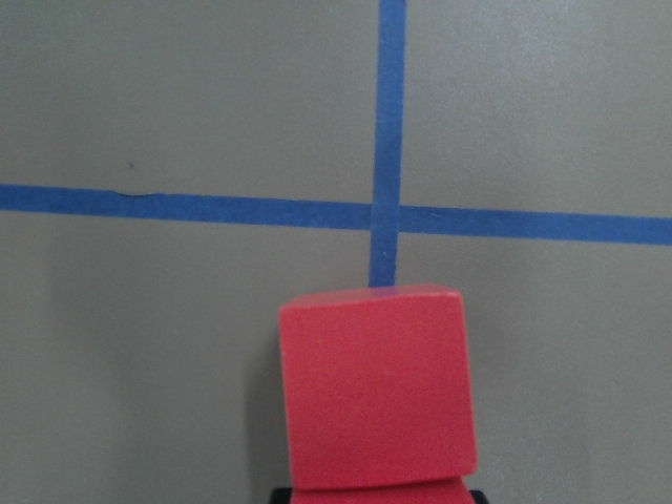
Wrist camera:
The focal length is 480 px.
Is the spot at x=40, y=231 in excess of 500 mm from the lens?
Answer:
nope
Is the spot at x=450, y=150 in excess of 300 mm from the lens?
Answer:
nope
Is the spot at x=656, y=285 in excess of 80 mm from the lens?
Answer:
yep
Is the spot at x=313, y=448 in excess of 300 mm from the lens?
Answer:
nope
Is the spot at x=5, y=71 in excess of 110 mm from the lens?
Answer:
yep
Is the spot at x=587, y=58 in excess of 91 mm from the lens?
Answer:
yep
